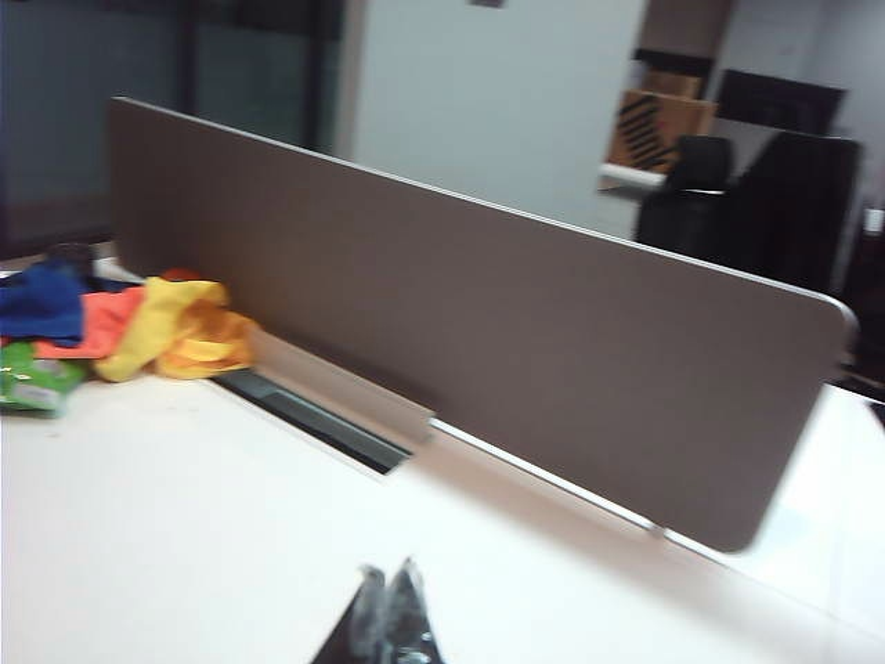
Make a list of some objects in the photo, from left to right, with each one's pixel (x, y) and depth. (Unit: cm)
- green plastic package: [26, 382]; 80.2 cm
- blue cloth: [43, 300]; 88.1 cm
- blue cloth: [91, 284]; 104.2 cm
- red cloth: [107, 316]; 94.7 cm
- yellow cloth: [184, 327]; 98.0 cm
- cardboard box: [647, 129]; 359.5 cm
- brown desk divider: [679, 393]; 70.0 cm
- black office chair: [681, 217]; 189.9 cm
- black monitor: [776, 103]; 373.6 cm
- black office chair: [784, 219]; 240.8 cm

